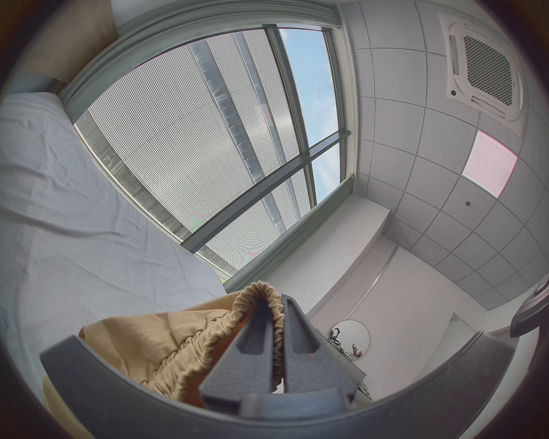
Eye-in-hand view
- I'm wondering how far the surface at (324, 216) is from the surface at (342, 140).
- roughly 125cm
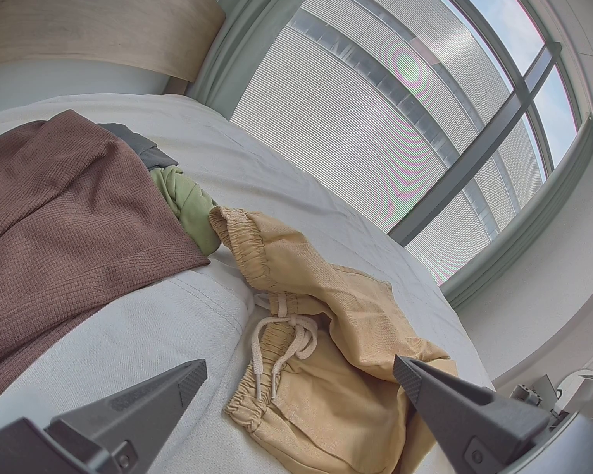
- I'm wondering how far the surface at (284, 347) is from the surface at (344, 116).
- roughly 121cm
